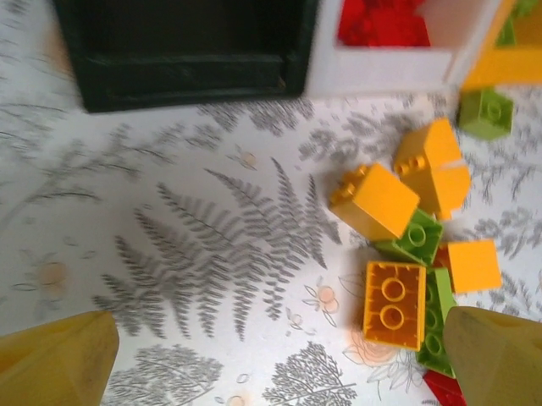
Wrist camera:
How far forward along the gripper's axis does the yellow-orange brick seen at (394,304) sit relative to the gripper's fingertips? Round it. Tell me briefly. Roughly 0.08 m.
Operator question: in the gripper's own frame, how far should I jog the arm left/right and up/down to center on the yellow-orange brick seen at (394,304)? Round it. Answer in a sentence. Move the gripper 0.07 m right and 0.07 m down.
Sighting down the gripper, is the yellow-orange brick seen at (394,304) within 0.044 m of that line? no
